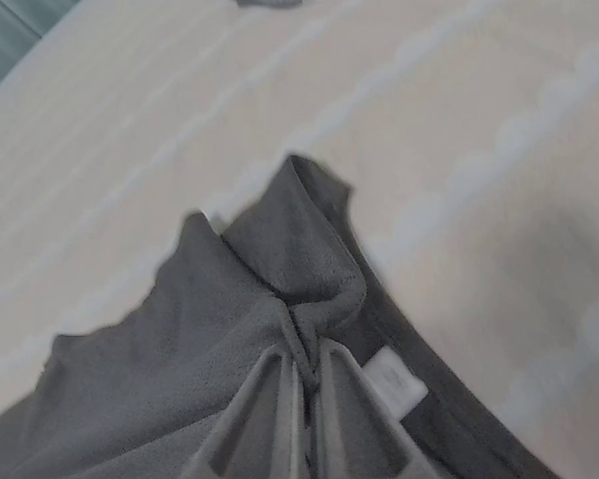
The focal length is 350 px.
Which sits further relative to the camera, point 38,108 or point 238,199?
point 38,108

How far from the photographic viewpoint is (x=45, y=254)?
26.2cm

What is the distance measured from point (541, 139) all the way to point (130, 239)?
0.235m

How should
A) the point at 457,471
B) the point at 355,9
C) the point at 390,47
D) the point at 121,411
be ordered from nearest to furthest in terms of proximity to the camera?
the point at 457,471, the point at 121,411, the point at 390,47, the point at 355,9

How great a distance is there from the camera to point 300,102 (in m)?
0.191

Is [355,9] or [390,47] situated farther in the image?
[355,9]

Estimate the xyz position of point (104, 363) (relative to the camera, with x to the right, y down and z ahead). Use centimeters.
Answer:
(-10.3, 7.0, 17.2)

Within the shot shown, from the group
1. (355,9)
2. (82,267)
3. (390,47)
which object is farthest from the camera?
(82,267)

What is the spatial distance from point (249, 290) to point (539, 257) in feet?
0.370

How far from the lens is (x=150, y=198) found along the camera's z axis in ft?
0.723

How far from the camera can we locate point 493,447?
101 millimetres

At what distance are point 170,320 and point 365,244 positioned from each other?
9.8cm

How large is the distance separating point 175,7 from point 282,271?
0.385 metres

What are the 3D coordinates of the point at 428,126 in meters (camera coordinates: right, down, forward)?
(0.061, -0.051, 0.150)

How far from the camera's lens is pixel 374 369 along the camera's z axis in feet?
0.410

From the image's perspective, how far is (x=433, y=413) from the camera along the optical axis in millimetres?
112

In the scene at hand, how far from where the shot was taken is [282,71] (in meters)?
0.208

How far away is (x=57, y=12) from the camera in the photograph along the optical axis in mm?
1003

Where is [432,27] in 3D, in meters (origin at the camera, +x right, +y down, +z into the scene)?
(0.078, -0.120, 0.168)

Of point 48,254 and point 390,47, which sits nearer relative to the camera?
point 390,47

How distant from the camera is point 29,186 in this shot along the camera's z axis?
0.337m

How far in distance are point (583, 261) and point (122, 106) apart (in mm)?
360

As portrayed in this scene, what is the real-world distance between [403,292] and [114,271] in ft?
0.583
